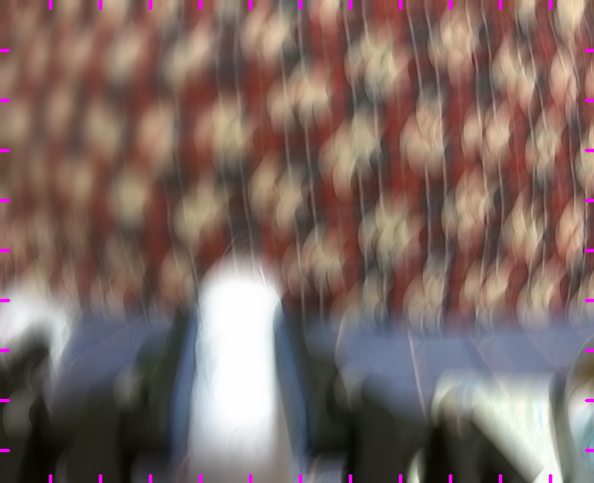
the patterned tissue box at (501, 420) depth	18.2 cm
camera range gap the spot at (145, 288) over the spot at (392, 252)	7.2 cm
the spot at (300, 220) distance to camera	45.9 cm
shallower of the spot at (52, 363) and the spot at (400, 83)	The spot at (52, 363)
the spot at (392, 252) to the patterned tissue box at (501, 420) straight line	29.3 cm
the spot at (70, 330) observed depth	18.2 cm
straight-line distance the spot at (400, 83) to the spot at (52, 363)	43.9 cm
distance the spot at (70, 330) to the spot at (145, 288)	36.3 cm
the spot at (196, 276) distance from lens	49.9 cm
